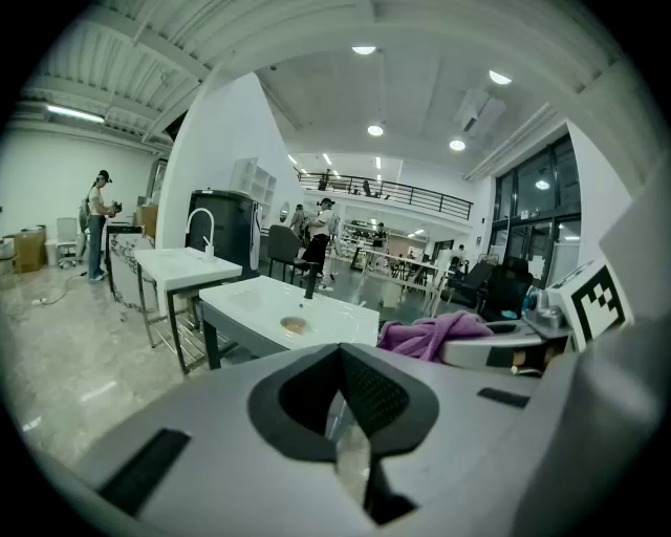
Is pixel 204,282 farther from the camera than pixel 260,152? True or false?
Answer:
false
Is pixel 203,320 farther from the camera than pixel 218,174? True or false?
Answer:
false
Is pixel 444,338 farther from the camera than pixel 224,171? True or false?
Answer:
false
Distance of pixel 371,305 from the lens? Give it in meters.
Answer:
2.09 m
